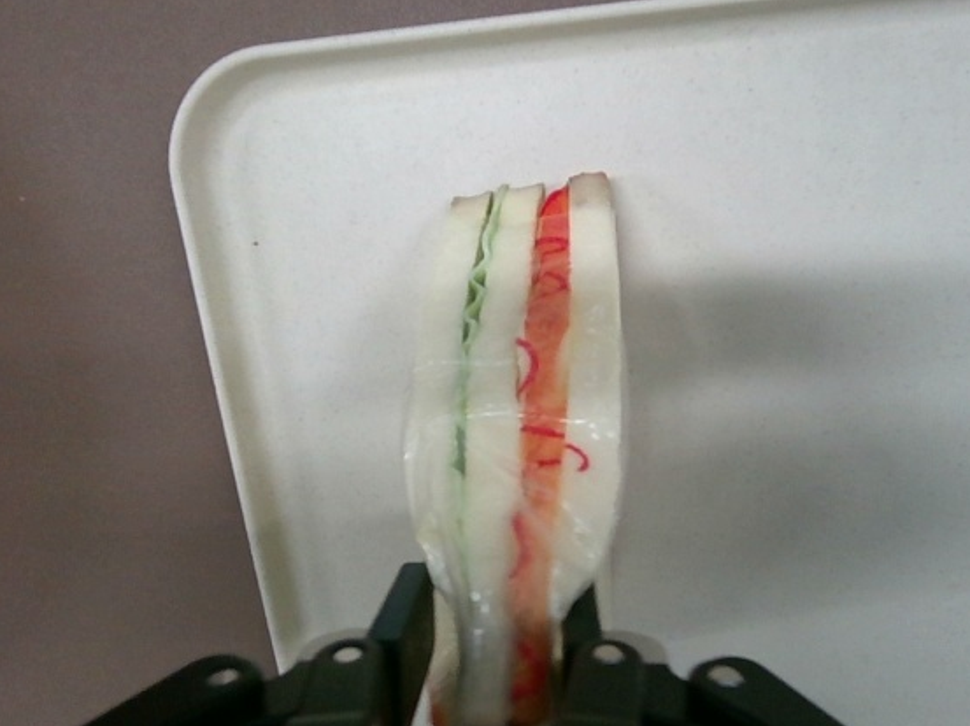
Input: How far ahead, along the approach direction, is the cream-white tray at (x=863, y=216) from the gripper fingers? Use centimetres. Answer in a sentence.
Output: In the pointing direction, the distance still to close between the jaws and the cream-white tray at (x=863, y=216) is 4.7 cm.
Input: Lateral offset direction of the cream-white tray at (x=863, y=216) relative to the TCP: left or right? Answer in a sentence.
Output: Aligning the TCP with the cream-white tray at (x=863, y=216) requires a shift to the right.
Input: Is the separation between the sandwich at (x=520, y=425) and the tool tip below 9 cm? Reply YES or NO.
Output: YES
